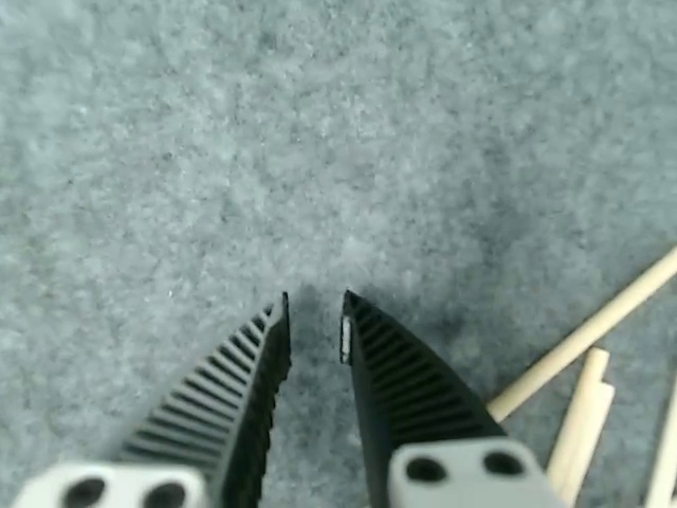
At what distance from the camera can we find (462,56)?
0.464 ft

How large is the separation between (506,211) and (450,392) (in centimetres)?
7.2

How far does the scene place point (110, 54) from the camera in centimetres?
12.9

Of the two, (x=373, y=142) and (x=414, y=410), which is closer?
(x=414, y=410)

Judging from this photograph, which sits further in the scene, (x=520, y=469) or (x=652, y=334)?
(x=652, y=334)

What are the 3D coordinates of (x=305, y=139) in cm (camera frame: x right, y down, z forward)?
(-0.7, -3.1, 13.7)

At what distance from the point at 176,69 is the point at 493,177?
9.6cm

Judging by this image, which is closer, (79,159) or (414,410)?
(414,410)

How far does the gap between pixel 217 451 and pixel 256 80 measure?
3.82 inches

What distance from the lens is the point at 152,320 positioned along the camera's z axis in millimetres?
134

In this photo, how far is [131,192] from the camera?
0.131 metres

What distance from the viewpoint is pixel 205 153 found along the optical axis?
0.134 m

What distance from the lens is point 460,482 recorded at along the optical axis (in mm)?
69

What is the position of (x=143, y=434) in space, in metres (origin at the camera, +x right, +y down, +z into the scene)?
(-0.033, 0.032, 0.084)

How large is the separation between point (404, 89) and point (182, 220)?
74mm

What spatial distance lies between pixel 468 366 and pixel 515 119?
7.6 cm

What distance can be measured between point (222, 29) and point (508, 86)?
0.084 meters

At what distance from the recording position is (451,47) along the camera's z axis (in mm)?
141

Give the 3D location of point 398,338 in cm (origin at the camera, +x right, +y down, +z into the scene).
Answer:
(1.6, 2.0, 11.0)

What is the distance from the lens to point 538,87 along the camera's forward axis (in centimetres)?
14.5

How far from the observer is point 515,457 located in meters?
0.073
